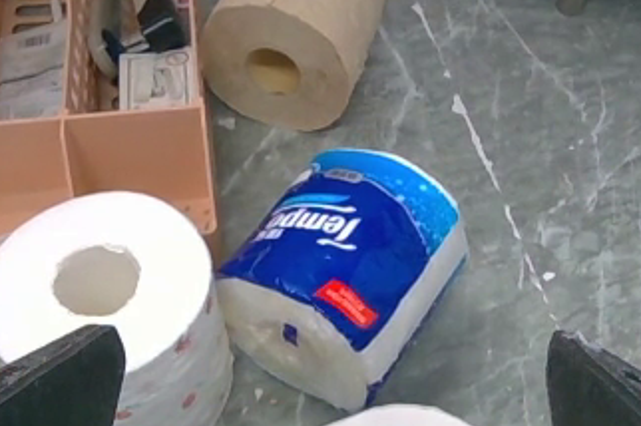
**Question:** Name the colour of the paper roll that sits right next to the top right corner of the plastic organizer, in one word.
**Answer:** Brown

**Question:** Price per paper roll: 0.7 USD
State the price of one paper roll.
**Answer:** 0.7 USD

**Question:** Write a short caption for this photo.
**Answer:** Paper rolls beside a plastic organizer

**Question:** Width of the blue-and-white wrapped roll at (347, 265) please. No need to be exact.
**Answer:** 100 millimeters

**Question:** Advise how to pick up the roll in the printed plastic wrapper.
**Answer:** Grip it gently around its sides so the soft roll isn't crushed and the wrapper doesn't tear.

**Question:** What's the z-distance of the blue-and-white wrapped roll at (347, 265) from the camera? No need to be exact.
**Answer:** 392 millimeters

